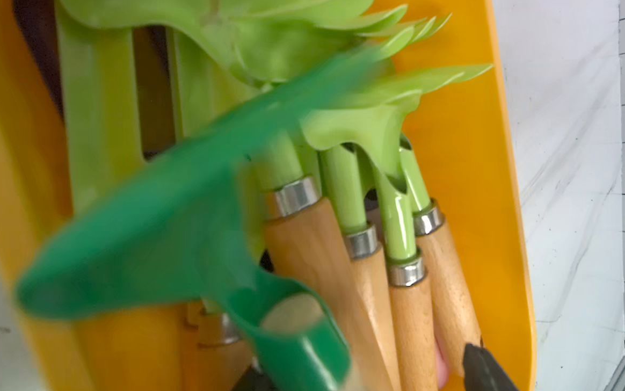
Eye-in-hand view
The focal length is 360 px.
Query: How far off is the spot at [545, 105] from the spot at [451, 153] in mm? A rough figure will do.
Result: 241 mm
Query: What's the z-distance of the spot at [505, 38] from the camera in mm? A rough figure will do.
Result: 272 mm
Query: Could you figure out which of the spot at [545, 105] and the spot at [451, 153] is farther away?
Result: the spot at [545, 105]
